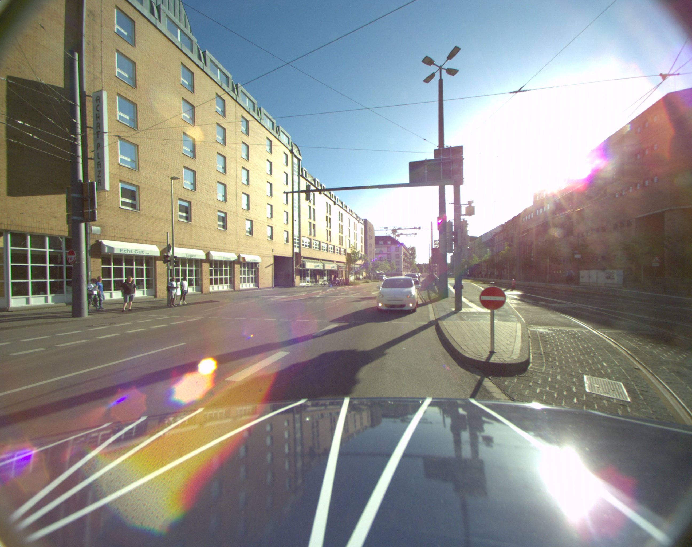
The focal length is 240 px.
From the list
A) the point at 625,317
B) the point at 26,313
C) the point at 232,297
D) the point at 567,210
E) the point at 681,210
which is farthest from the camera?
the point at 567,210

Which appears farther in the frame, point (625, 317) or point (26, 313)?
point (26, 313)

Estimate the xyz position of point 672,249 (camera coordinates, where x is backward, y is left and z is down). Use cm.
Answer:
(-2713, -3630, -300)

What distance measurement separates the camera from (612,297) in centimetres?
1473

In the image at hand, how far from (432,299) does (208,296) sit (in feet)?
59.0

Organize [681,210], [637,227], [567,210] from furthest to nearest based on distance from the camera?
[567,210] → [637,227] → [681,210]

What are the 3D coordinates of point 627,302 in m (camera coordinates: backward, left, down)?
(-12.25, -14.12, 1.33)

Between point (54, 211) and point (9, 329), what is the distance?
7.48 m

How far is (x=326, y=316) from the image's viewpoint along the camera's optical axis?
1040 centimetres

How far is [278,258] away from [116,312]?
2484 cm

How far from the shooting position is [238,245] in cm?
2530

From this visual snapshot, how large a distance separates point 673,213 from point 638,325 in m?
35.0

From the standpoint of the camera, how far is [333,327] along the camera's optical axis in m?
8.08

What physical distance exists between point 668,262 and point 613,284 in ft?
60.2

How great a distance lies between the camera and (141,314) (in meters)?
12.5

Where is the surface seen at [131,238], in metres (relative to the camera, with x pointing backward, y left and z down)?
(-16.05, 14.28, -2.48)

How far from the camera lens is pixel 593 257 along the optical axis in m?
39.4

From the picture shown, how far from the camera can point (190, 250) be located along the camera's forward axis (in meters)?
20.0

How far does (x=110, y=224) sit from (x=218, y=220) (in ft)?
28.1

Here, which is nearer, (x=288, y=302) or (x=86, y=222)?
(x=86, y=222)

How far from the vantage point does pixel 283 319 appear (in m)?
9.92

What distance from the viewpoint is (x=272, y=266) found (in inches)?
1221

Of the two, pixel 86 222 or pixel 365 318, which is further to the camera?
pixel 86 222
